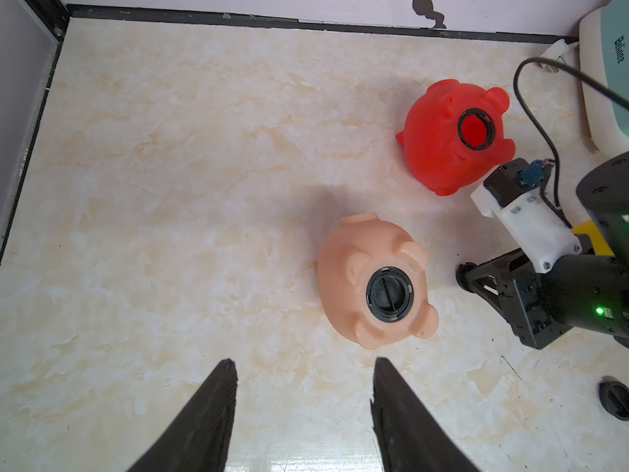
**Question:** From where this photo was taken, how far away is the seated plug located at (390, 294) in meters? Roughly is fine. Return JSON.
**Answer:** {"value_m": 0.23}

**Question:** Could you check if the red pig located at (451, 139) is closer to the camera than 0.58 m? Return JSON.
**Answer:** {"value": true}

**Question:** How far into the scene is point (221, 100), counting from the camera in meters? Roughly is fine. Return JSON.
**Answer:** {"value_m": 0.36}

**Question:** Using depth, how far is the red pig located at (451, 139) from the seated plug located at (390, 294) in meters? Roughly is fine. Return JSON.
**Answer:** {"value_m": 0.17}

**Question:** Find the distance between point (100, 208) and the camera. [meters] Roughly is fine. Return JSON.
**Answer:** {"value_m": 0.30}

**Question:** between point (419, 197) and point (300, 429) which is further from camera
Return JSON.
**Answer:** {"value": "point (419, 197)"}

**Question:** What is the direct line distance between point (28, 171) and point (330, 177) in meters? Roughly is fine. Return JSON.
**Answer:** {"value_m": 0.37}

**Question:** Quick check: how far is point (419, 197) from point (300, 429) in meters? Roughly is fine. Return JSON.
**Answer:** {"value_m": 0.30}

